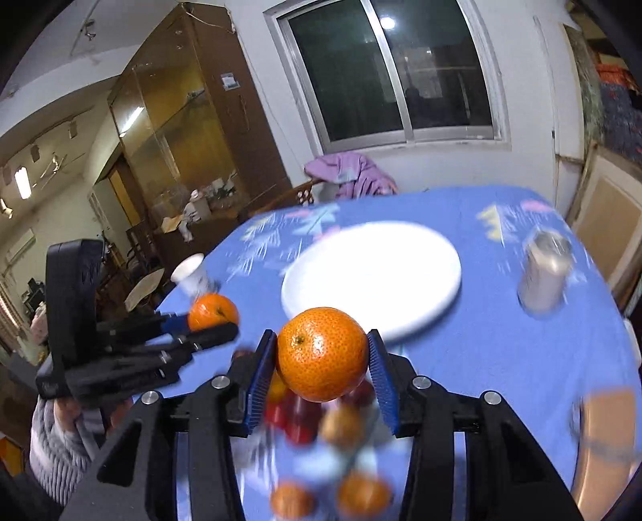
Is it the case that pixel (509,227) is closer to the camera than pixel (282,213)? Write 1 for yes and 0 for no. Answer: 1
Say whether pixel (355,79) is located less than 200cm from the camera that shot this. Write 1 for yes and 0 for no. Answer: 1
If I drew a straight line from pixel (284,461) to pixel (232,134), how long would it be (centimetres)? Answer in a sentence. Answer: The distance from pixel (284,461) to pixel (232,134) is 135cm.
Depth-wise, how much farther is pixel (151,97) than pixel (284,461) (centimetres)? Answer in a sentence. Answer: The depth gap between pixel (284,461) and the farther pixel (151,97) is 83cm.
Can you estimate how far pixel (355,79) is from pixel (322,385) (centimetres)? Answer in a sentence. Answer: As the crow flies, pixel (322,385) to pixel (355,79) is 159cm.
